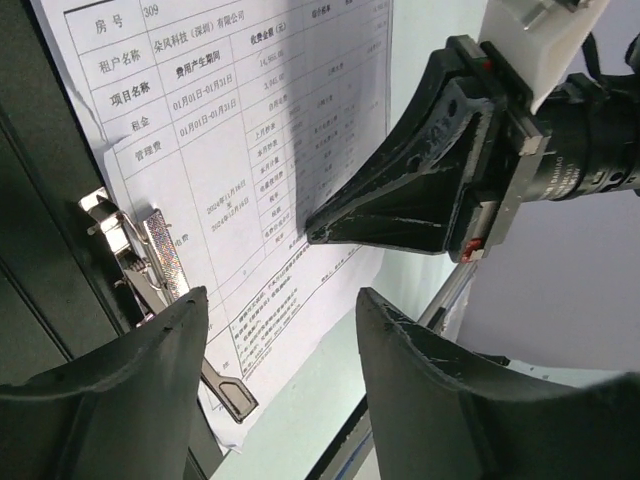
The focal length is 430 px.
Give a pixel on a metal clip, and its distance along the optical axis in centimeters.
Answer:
[149, 265], 16.2 centimeters

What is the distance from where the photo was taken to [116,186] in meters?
0.142

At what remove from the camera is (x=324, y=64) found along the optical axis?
22.7 centimetres

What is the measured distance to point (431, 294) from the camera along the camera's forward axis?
0.651 metres

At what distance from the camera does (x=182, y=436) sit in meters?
0.107

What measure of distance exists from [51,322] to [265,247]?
115 millimetres

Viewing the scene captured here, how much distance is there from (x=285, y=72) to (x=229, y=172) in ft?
0.184

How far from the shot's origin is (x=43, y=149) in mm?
121

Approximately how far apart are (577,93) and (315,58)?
129mm

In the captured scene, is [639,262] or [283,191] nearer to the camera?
[283,191]

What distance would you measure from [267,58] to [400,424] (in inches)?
6.21

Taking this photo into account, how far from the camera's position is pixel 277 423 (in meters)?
0.330

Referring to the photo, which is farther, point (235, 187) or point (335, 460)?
point (335, 460)

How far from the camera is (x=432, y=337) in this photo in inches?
3.92

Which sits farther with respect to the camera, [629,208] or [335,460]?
[629,208]

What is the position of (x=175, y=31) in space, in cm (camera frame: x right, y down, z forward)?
(-5.0, -7.2, 14.4)

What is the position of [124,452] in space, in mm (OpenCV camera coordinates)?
(-33, 35, 69)

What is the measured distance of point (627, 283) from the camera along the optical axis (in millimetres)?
742
